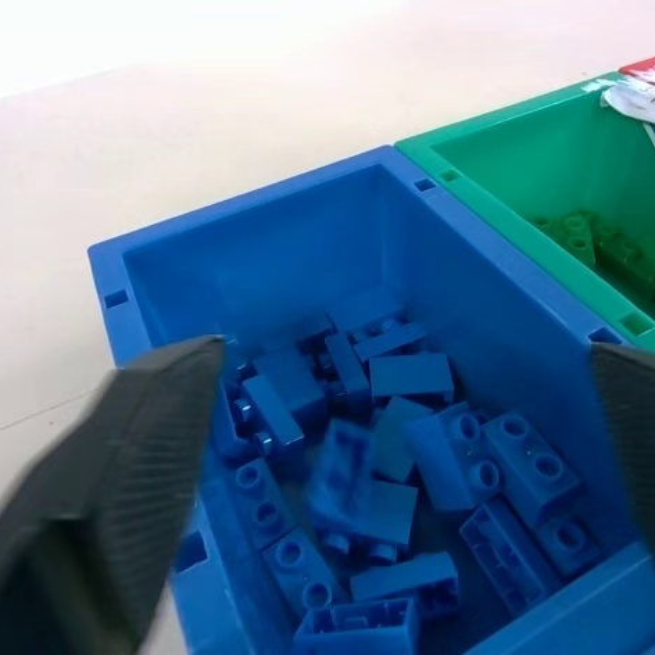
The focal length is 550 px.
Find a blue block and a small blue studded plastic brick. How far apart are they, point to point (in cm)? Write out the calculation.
Blue block: at (509, 558), depth ~ 17.2 cm
Small blue studded plastic brick: at (305, 579), depth ~ 16.6 cm
Offset across the image ~ 6.4 cm
Depth offset = 17.2 - 16.6 = 0.6 cm
Total distance = sqrt(offset across the image**2 + depth offset**2) = sqrt(6.4**2 + 0.6**2) = 6.4 cm
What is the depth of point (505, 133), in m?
0.244
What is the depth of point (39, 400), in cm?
25.3
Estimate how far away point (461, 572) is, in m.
0.179
